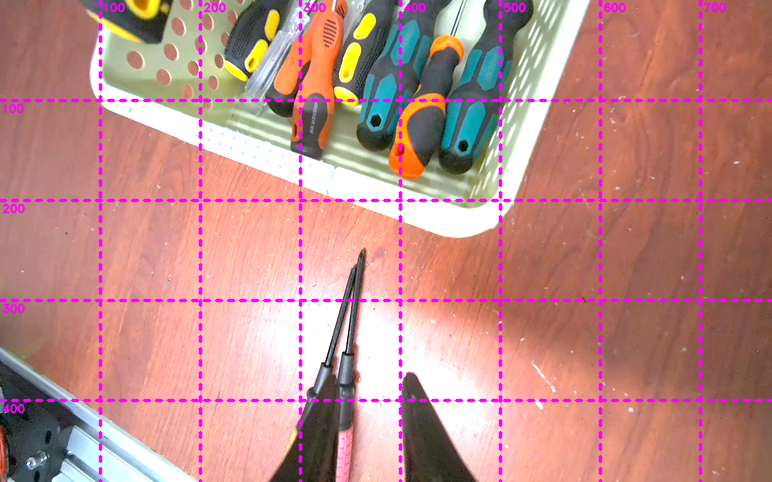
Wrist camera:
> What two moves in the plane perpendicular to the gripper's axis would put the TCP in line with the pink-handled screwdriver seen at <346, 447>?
left by 0.8 in, down by 3.8 in
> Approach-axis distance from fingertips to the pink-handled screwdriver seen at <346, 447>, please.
about 1.3 in
